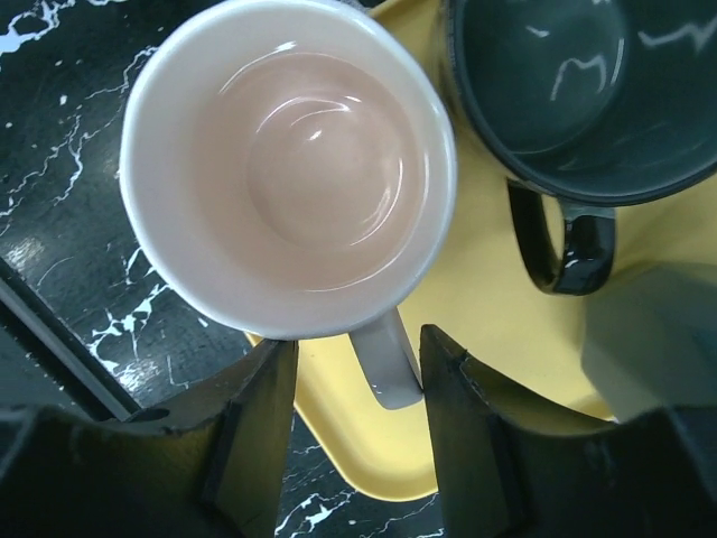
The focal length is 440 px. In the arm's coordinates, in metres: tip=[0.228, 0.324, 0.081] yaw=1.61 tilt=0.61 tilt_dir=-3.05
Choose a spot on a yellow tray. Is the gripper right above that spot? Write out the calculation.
Yellow tray: at (476, 294)
Where the gripper would land: (357, 330)
Offset right in the image ≈ 0.055 m
Offset up in the image ≈ -0.009 m, after correcting for the viewing angle (in raw pixels, the point is above the landing spot)
Image right, in the arm's axes = (cos(yaw), sin(yaw)) = (cos(1.61), sin(1.61)) = (-0.039, 0.999)
Image up, in the arm's axes = (-sin(yaw), cos(yaw)) = (-0.999, -0.039)
Move = offset right × image right + offset up × image up = 0.055 × (-0.039, 0.999) + (-0.009) × (-0.999, -0.039) = (0.007, 0.055) m
Goal = tip + move = (0.228, 0.324) + (0.007, 0.055) = (0.235, 0.379) m
Distance to move = √(0.007² + 0.055²) = 0.055 m
Lined up (within 0.02 m)? 0.055 ≥ 0.02, so no
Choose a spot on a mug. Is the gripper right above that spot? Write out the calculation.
Mug: at (277, 230)
Where the gripper would land: (357, 330)
Offset right in the image ≈ -0.026 m
Offset up in the image ≈ 0.035 m
Image right, in the arm's axes = (cos(yaw), sin(yaw)) = (cos(1.61), sin(1.61)) = (-0.039, 0.999)
Image up, in the arm's axes = (-sin(yaw), cos(yaw)) = (-0.999, -0.039)
Move = offset right × image right + offset up × image up = -0.026 × (-0.039, 0.999) + 0.035 × (-0.999, -0.039) = (-0.034, -0.027) m
Goal = tip + move = (0.228, 0.324) + (-0.034, -0.027) = (0.194, 0.297) m
Distance to move = √((-0.034)² + (-0.027)²) = 0.043 m
Lined up (within 0.02 m)? 0.043 ≥ 0.02, so no
